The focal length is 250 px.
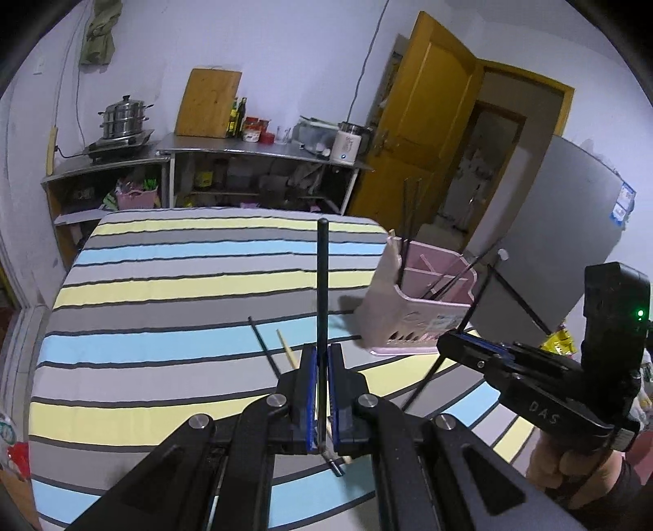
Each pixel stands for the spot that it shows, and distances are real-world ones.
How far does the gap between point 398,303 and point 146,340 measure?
32.4 cm

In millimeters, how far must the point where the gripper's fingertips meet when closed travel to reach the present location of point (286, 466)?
168

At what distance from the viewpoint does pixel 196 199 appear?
136.6cm

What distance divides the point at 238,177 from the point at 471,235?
272.7 cm

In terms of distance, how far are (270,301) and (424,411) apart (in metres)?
0.27

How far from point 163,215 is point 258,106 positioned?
1.20 meters

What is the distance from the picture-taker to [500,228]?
2.34m

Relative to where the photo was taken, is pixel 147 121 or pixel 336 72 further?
pixel 336 72

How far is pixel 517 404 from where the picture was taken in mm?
92

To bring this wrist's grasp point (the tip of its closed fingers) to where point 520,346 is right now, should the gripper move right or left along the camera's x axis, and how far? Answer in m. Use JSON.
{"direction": "right", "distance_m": 0.165}

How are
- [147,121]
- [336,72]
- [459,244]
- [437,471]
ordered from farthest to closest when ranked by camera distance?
[459,244] > [336,72] > [147,121] > [437,471]

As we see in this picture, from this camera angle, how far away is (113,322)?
0.821ft

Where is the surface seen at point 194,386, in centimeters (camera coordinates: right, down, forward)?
(-14.5, 11.3, 23.9)

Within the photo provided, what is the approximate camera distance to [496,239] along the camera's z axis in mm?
2385

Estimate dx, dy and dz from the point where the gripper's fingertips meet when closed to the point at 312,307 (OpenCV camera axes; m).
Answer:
(-0.017, 0.000, 0.256)

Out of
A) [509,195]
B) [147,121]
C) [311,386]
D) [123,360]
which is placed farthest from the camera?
[509,195]

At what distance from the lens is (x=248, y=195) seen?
143.4cm

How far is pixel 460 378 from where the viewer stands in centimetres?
34.8

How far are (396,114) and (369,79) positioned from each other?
1.413ft

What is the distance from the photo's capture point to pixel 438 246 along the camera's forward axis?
8.972ft

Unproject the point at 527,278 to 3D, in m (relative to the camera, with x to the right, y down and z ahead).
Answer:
(0.921, -0.032, 0.856)

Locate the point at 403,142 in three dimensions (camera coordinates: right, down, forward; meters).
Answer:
(0.525, -0.944, 1.403)

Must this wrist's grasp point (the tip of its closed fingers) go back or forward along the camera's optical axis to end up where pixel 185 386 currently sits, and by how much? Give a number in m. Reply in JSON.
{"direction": "forward", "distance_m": 0.104}

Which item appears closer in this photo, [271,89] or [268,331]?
[268,331]

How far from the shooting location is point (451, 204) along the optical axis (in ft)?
10.85

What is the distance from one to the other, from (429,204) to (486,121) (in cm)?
204.4

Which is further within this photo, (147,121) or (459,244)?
(459,244)
